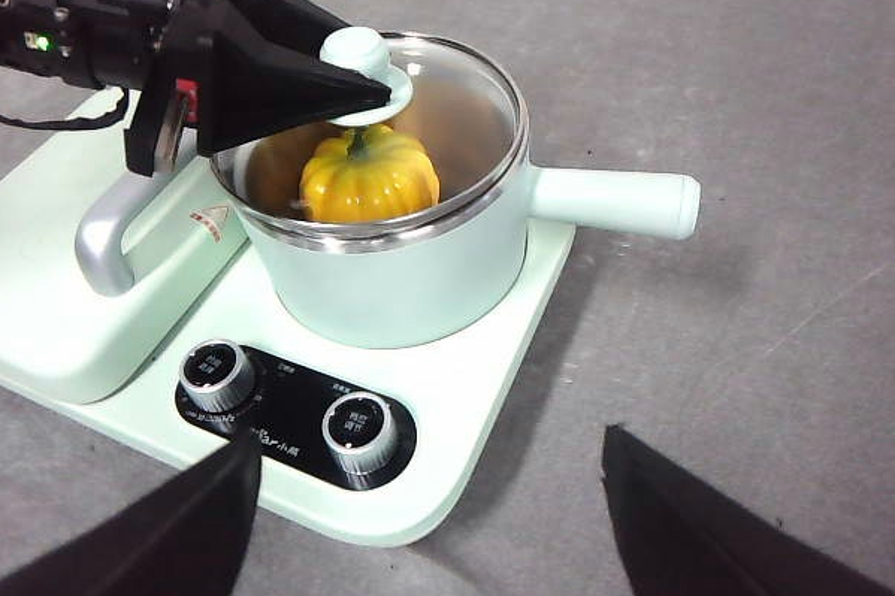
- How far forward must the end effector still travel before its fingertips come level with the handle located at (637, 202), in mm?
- Around 210mm forward.
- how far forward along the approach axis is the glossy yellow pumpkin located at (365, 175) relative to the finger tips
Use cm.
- Close to 26.7cm.
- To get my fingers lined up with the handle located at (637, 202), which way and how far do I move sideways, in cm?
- Roughly 9.9cm right.
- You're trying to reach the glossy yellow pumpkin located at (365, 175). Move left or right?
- Left.
